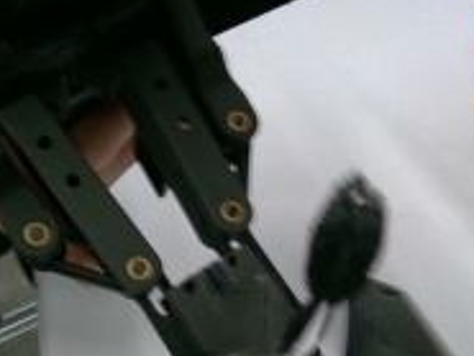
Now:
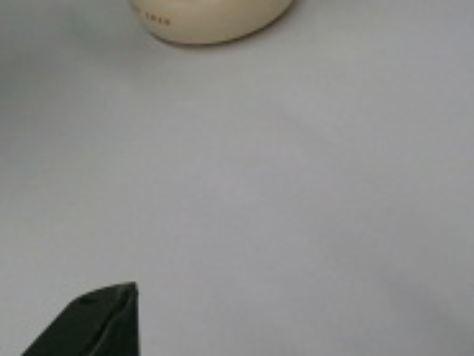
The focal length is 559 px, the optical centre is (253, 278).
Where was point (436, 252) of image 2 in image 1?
out of view
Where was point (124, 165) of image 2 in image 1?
[458, 310]
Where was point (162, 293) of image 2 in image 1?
out of view
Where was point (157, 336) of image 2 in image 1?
out of view
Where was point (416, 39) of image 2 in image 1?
out of view
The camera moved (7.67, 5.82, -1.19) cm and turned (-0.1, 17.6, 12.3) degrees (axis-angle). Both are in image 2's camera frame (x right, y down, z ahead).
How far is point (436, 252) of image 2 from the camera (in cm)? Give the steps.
Same point in image 1: out of view, so can't triangulate
Depth ~ 21.1 cm
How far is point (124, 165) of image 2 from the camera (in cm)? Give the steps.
Same point in image 1: (458, 310)
Lens distortion: small
With the camera's turn undone = (458, 310) rotated by (0.1, -17.6, -12.3) degrees = (281, 283)
Shift in x = 281 - 124 = 157 px
Pixels from centre = 281 - 253 = 28 px
Depth = (focal length * move right - pixels from centre * move ahead) / shift = (559 * 7.67 - 28 * (-1.19)) / 157 = (4287.53 - (-33.32)) / 157 = 4320.85 / 157 = 27.5 cm
